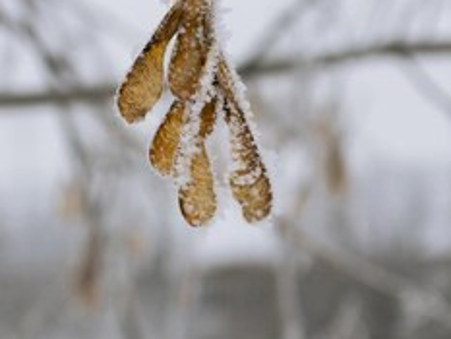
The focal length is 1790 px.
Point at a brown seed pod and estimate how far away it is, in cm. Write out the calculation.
Location: (246, 167)
Edges: (231, 95), (258, 219)
Apparent span = √((258 - 231)² + (219 - 95)²) = 127 px
Real span ≈ 3.0 cm
Depth = focal length · real span / apparent span = 1790 · 3.0 / 127 = 42.3 cm
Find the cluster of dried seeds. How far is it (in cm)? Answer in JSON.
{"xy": [194, 72], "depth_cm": 42.7}
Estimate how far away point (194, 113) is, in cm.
42.4
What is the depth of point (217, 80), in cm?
42.8
